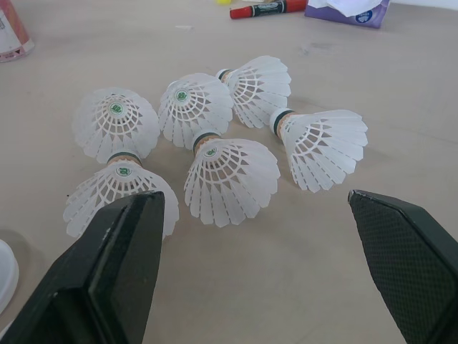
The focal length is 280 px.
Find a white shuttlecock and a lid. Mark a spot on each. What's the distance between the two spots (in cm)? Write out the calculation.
White shuttlecock: at (258, 85), depth ≈ 25.2 cm
Lid: at (13, 275), depth ≈ 15.7 cm
Offset across the image ≈ 20.1 cm
Depth offset = 25.2 − 15.7 = 9.5 cm
Distance = √(offset across the image² + depth offset²) = √(20.1² + 9.5²) = 22.2 cm
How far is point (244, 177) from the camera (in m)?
0.180
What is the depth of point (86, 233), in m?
0.065
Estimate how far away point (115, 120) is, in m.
0.212
